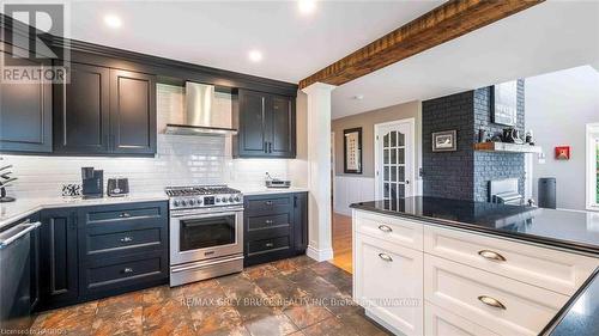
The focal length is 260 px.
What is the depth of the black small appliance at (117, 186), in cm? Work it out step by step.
Edges: (106, 187), (129, 187)
Physical size: about 24.3 cm
Size in pixels = 129 - 106 = 23 px
Distance = focal length * physical size / size in pixels = 260 * 24.3 / 23 = 274.7 cm
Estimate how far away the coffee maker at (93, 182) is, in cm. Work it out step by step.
Edges: (92, 166), (92, 198)
Physical size: about 31.7 cm
Size in pixels = 198 - 166 = 32 px
Distance = focal length * physical size / size in pixels = 260 * 31.7 / 32 = 257.6 cm
